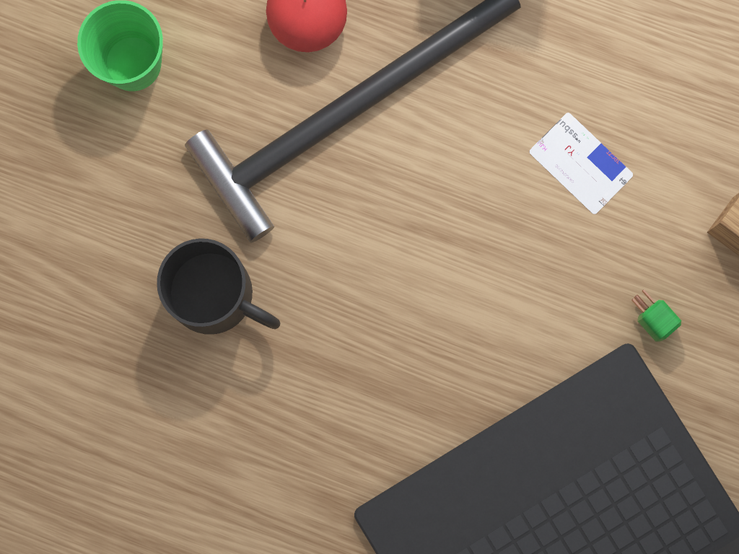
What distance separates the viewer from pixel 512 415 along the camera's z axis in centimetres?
149.1

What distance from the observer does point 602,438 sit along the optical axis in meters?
1.488

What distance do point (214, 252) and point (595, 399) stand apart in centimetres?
37.5

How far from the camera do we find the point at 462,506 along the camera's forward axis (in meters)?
1.481

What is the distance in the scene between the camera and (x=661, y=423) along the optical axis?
4.888 ft

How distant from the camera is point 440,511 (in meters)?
1.481

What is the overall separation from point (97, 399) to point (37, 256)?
0.478 feet

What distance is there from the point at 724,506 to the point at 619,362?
0.160 m

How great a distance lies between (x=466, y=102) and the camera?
1538mm

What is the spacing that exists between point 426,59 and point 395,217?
14.9cm

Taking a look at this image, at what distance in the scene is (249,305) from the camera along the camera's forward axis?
144.4 cm

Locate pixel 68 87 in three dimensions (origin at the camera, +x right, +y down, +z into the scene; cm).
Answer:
(-28.4, -17.9, 154.1)

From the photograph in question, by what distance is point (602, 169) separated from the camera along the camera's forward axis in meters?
1.529

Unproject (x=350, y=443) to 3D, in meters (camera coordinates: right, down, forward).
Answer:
(-0.018, 0.153, 1.500)
